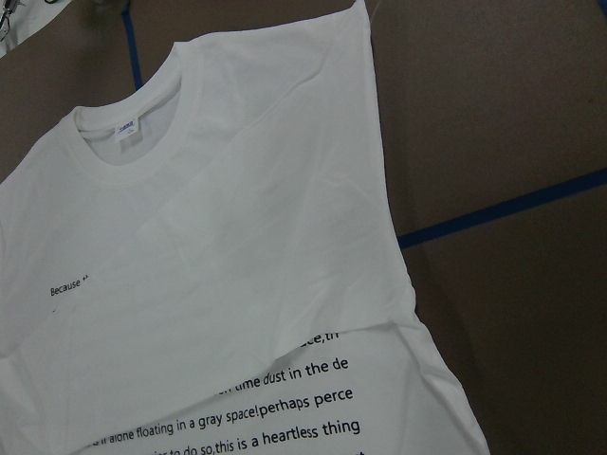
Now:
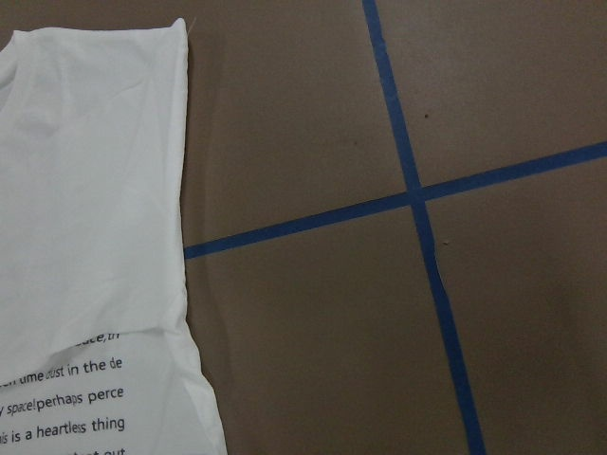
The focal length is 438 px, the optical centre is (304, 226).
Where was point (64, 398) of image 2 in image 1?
[288, 403]
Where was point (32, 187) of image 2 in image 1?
[218, 193]
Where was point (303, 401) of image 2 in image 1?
[574, 392]
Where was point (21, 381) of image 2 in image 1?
[236, 388]
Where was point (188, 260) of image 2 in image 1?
[403, 250]
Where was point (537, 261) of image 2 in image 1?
out of view
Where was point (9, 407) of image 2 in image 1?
[228, 414]
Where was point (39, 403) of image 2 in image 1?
[261, 409]
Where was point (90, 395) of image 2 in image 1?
[316, 398]
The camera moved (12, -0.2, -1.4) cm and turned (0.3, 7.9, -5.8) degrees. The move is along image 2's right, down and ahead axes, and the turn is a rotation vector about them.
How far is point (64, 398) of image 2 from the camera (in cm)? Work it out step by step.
Same point in image 1: (288, 403)
Lens distortion: small
With the camera's turn undone = (288, 403) rotated by (-0.3, -7.9, 5.8) degrees = (208, 403)
Shift in x = 208 − 64 = 144 px
Pixels from centre = 208 − 304 = -96 px
Depth = (focal length × move right − pixels from centre × move ahead) / shift = (438 × 12 − (-96) × (-1.4)) / 144 = (5256 − 134.4) / 144 = 5121.6 / 144 = 35.6 cm
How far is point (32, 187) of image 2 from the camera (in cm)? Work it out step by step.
Same point in image 1: (218, 193)
Lens distortion: small
With the camera's turn undone = (218, 193) rotated by (-0.3, -7.9, 5.8) degrees = (157, 182)
Shift in x = 157 − 32 = 125 px
Pixels from centre = 157 − 304 = -147 px
Depth = (focal length × move right − pixels from centre × move ahead) / shift = (438 × 12 − (-147) × (-1.4)) / 125 = (5256 − 205.8) / 125 = 5050.2 / 125 = 40.4 cm
